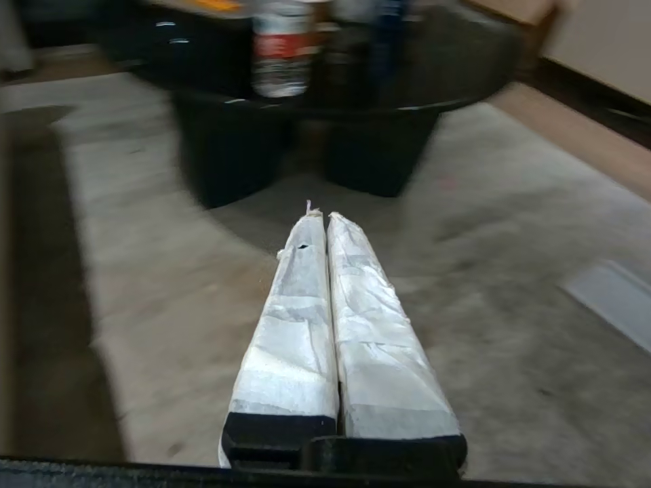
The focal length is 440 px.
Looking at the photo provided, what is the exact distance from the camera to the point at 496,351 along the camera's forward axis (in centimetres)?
94.2

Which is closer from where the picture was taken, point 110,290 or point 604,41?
point 110,290

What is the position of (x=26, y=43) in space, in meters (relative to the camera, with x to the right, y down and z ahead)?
(-1.278, -0.860, 1.762)

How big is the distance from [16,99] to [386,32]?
133.5 centimetres

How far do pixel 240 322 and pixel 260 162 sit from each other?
18.09 inches

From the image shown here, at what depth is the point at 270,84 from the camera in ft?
2.236

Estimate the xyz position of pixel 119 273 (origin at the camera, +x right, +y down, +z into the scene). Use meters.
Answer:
(-0.473, 0.068, 0.963)

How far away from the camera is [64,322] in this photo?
850mm

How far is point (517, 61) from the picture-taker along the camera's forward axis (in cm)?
90.8

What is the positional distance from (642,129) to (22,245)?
2.144 metres

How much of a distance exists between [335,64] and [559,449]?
2.632 ft

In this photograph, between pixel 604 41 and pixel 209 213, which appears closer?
pixel 209 213

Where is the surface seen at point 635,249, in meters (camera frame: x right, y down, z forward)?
(0.819, 0.015, 1.249)

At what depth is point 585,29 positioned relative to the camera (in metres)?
1.843

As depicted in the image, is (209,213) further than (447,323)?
Yes

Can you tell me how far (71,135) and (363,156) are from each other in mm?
939

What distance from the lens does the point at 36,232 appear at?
40.22 inches

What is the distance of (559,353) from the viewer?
96.1cm

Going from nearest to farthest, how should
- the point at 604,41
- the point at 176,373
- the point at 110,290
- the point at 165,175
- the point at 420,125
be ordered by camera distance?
the point at 176,373 → the point at 110,290 → the point at 420,125 → the point at 165,175 → the point at 604,41

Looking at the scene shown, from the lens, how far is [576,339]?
994mm

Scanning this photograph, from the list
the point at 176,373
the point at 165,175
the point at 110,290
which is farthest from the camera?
the point at 165,175

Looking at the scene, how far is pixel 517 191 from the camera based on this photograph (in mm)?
1385

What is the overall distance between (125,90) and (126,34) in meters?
0.840
